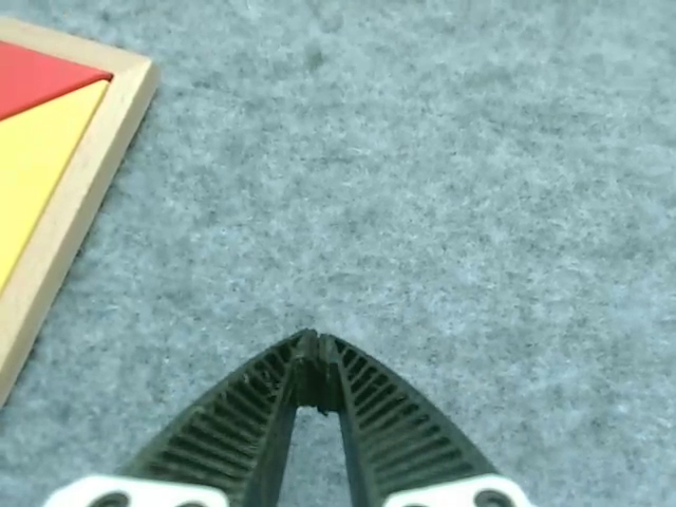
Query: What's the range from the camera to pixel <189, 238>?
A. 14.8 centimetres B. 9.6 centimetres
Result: A
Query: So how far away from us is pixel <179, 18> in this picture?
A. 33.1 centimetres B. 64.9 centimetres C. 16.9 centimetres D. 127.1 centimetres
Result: C
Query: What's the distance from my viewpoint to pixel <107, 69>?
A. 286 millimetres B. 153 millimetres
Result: B
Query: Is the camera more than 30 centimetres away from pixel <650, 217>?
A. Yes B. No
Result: B
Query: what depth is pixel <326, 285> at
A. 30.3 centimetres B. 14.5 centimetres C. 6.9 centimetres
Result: B
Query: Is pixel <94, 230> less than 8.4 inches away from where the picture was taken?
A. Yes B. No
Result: A
